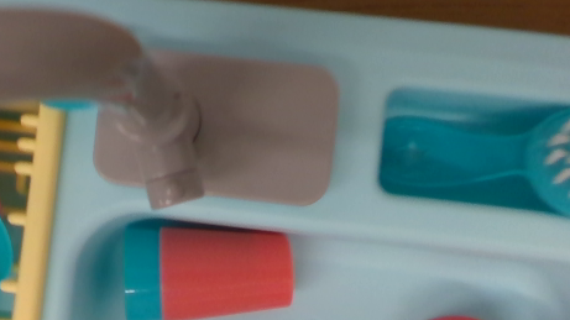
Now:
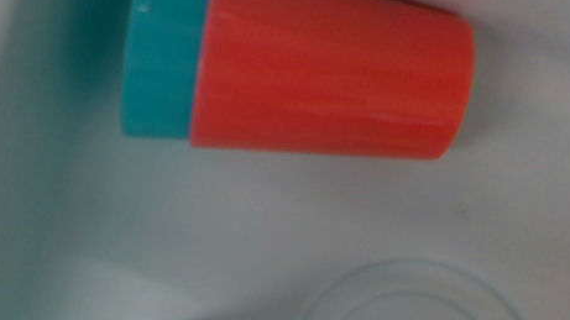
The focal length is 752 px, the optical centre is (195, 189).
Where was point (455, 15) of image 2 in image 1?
[282, 232]
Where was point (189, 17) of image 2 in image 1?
[151, 265]
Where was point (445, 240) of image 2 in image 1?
out of view
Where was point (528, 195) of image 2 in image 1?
[346, 306]
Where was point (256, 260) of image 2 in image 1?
out of view
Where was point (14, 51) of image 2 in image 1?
[73, 305]
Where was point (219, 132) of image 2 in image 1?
[177, 314]
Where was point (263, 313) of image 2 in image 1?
out of view
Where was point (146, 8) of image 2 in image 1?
[130, 264]
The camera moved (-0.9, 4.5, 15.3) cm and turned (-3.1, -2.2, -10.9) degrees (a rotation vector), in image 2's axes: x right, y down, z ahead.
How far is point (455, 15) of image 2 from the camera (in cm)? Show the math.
Match in image 1: (282, 232)
Lens distortion: small
Without the rotation = (282, 232) rotated by (3.1, 2.2, 10.9) degrees = (305, 210)
Disparity in y = 210 - 15 = 195 px
Pixels from centre = 210 - 189 = 21 px
Depth = (focal length × move down - pixels from centre × move ahead) / disparity = (752 × 4.5 - 21 × 15.3) / 195 = (3384 - 321.3) / 195 = 3062.7 / 195 = 15.7 cm
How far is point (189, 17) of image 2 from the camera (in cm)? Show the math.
Match in image 1: (151, 265)
Lens distortion: small
Without the rotation = (151, 265) rotated by (3.1, 2.2, 10.9) degrees = (170, 217)
Disparity in y = 217 - 17 = 200 px
Pixels from centre = 217 - 189 = 28 px
Depth = (focal length × move down - pixels from centre × move ahead) / disparity = (752 × 4.5 - 28 × 15.3) / 200 = (3384 - 428.4) / 200 = 2955.6 / 200 = 14.8 cm
